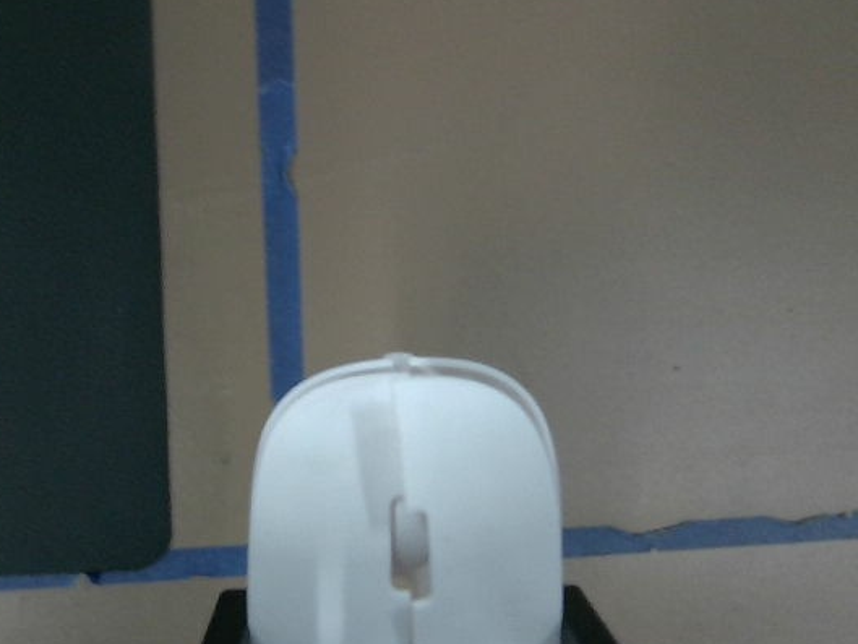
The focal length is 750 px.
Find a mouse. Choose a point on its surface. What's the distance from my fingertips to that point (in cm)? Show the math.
Where the fingertips would meet: at (397, 625), depth ~ 16.0 cm
Mouse: at (406, 592), depth ~ 13.3 cm
Ahead = object depth - fingertip depth = 13.3 - 16.0 = -2.7 cm
Right of the fingertips ~ 0.0 cm
Down from the fingertips ~ -1.5 cm
Total distance = sqrt(ahead**2 + right**2 + down**2) = sqrt((-2.7)**2 + 0.0**2 + (-1.5)**2) = 3.1 cm
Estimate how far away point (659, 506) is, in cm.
24.3
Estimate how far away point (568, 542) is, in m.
0.241
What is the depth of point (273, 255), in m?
0.215
